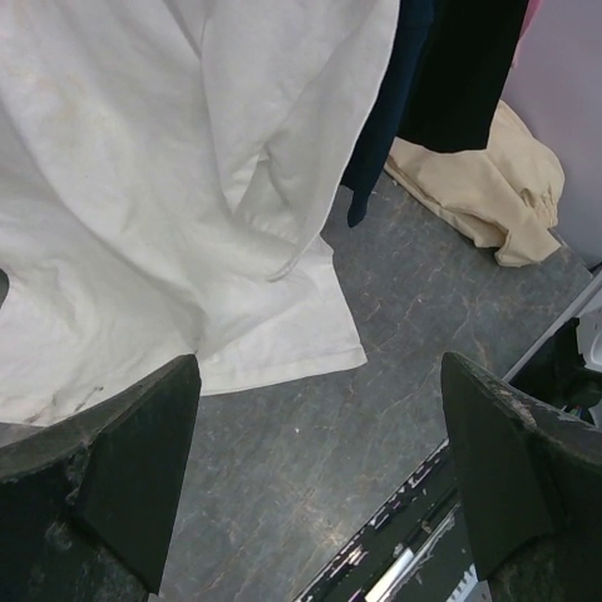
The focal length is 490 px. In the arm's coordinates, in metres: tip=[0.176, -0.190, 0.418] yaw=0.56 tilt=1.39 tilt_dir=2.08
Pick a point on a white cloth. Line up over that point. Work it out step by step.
White cloth: at (147, 153)
Going straight down, the gripper lands at: (210, 506)
Gap right in the image ≈ -0.101 m
Gap up in the image ≈ 0.276 m
Image right, in the arm's axes = (cos(yaw), sin(yaw)) = (cos(0.56), sin(0.56)) = (0.847, 0.531)
Image up, in the arm's axes = (-sin(yaw), cos(yaw)) = (-0.531, 0.847)
Move = gap right × image right + gap up × image up = -0.101 × (0.847, 0.531) + 0.276 × (-0.531, 0.847) = (-0.232, 0.180) m
Goal = tip + move = (0.176, -0.190) + (-0.232, 0.180) = (-0.056, -0.010) m
Distance to move = √((-0.232)² + 0.180²) = 0.294 m
Lined up before moving (within 0.02 m)? 0.294 ≥ 0.02, so no
